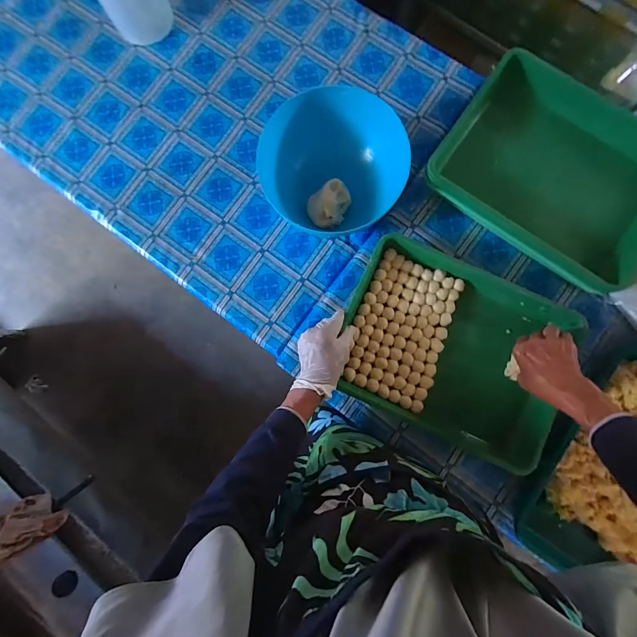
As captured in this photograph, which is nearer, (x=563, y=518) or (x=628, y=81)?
(x=563, y=518)

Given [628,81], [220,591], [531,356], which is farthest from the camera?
[628,81]

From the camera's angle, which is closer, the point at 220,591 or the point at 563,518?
the point at 220,591

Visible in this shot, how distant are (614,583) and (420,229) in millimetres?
492

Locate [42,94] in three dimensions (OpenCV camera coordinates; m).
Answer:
(-0.541, -0.440, 0.645)

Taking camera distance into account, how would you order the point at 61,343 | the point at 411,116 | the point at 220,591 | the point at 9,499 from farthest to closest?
the point at 61,343, the point at 9,499, the point at 411,116, the point at 220,591

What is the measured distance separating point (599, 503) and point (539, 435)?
135 millimetres

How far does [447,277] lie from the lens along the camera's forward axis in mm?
552

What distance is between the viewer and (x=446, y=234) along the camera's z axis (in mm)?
580

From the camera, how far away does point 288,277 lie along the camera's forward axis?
61.1 cm

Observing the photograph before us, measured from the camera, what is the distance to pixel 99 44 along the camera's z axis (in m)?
0.66

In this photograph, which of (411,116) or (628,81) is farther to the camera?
(628,81)

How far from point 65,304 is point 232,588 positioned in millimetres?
1437

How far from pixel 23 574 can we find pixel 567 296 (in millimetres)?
1287

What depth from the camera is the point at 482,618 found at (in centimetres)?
18.5

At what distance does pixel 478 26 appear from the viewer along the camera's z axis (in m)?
1.09

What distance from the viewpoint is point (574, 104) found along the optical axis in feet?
1.81

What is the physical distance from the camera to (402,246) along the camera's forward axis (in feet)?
1.77

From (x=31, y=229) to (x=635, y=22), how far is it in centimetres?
200.0

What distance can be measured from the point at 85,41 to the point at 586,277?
1.03m

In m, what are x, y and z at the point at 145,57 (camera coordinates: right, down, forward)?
(-0.346, -0.522, 0.656)

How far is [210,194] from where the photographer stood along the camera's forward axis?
633 millimetres

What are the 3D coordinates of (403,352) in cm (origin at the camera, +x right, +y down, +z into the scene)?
(14.2, 5.6, 54.8)
